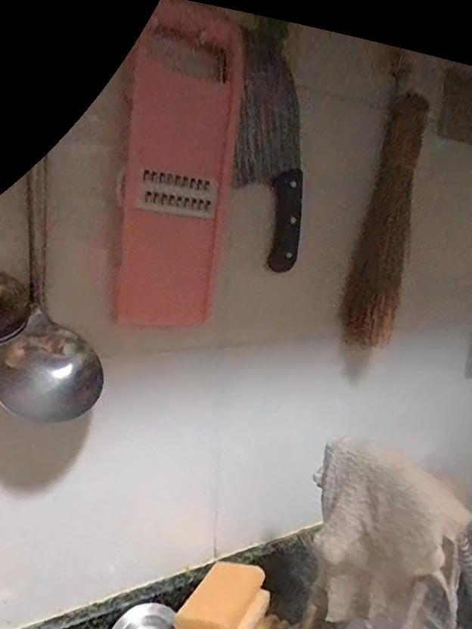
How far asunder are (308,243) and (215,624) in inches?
17.49

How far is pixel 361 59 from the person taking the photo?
0.385 metres

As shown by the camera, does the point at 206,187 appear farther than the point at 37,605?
No

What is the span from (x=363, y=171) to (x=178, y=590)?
51.5 centimetres

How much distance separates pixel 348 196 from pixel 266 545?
0.454m

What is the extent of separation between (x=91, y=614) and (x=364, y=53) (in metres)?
0.610

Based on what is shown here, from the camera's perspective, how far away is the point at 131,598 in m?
0.504

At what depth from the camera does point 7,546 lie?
0.514m

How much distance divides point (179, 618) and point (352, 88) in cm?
55.0

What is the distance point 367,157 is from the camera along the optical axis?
44.5 cm

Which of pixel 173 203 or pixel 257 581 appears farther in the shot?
pixel 257 581

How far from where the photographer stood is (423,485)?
368mm

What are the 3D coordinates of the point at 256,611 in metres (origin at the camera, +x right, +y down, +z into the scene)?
(0.023, 0.332, 0.503)

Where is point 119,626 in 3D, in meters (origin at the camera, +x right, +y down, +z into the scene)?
(-0.123, 0.328, 0.474)

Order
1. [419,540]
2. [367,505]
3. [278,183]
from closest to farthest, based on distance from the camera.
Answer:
1. [419,540]
2. [367,505]
3. [278,183]

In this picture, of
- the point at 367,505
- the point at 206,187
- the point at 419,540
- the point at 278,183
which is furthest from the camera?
the point at 278,183

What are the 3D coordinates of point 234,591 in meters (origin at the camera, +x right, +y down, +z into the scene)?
(-0.002, 0.303, 0.493)

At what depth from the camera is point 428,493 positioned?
1.191 feet

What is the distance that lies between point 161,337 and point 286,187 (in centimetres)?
20.8

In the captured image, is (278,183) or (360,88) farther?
(278,183)

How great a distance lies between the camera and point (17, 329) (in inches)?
14.66

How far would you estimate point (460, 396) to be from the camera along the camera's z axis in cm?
118.1

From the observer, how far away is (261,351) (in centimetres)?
57.5
